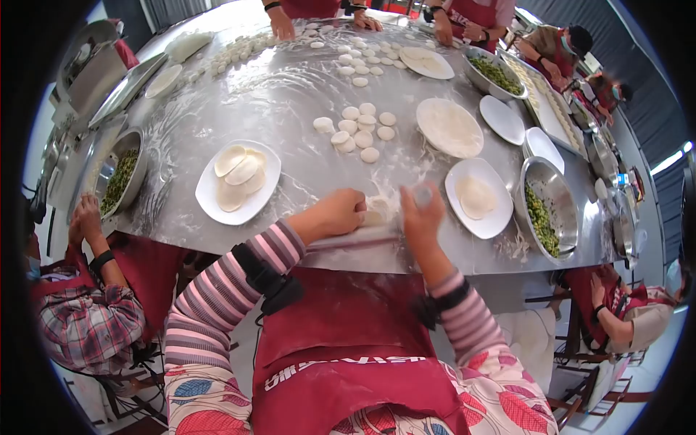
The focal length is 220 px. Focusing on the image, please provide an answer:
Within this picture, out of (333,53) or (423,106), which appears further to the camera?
(333,53)

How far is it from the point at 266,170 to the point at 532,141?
0.74 meters

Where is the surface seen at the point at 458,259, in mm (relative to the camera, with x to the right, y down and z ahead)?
(204, 83, 421)

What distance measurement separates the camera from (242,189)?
0.39 meters

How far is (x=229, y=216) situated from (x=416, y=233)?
0.34 meters

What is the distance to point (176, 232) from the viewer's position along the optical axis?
365 millimetres

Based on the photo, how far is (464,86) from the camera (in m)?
0.59

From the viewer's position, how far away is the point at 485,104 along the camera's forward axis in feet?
1.84

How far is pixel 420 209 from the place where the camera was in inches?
12.52

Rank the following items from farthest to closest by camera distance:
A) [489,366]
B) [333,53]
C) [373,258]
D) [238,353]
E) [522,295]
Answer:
[522,295], [238,353], [333,53], [373,258], [489,366]

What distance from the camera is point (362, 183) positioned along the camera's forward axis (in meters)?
0.44

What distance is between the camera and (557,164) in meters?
0.49

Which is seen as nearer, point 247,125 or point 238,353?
point 247,125

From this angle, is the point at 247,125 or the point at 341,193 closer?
the point at 341,193

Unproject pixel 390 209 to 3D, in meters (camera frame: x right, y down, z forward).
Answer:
(0.060, -0.018, 0.431)

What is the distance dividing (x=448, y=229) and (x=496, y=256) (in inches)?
5.78

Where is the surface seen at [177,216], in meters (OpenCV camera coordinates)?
(-0.402, -0.007, 0.371)

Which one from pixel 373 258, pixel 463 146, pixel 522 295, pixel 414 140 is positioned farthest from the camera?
pixel 522 295

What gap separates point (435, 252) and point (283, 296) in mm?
233

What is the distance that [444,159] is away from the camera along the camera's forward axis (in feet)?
1.59

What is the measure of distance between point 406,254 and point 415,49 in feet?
2.20

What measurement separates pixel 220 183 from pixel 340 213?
277mm

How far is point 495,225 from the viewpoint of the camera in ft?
1.46
